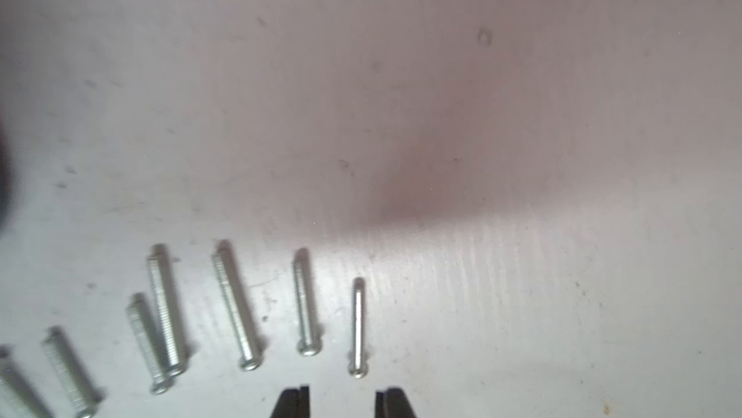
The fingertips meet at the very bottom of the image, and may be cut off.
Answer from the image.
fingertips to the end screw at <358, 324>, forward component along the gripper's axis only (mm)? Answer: The approach depth from the fingertips to the end screw at <358, 324> is about 52 millimetres.
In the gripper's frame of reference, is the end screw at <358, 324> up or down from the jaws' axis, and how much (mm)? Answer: The gripper's vertical error to the end screw at <358, 324>, expressed in its own frame, is 24 millimetres down.
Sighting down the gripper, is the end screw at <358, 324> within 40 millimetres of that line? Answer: Yes.
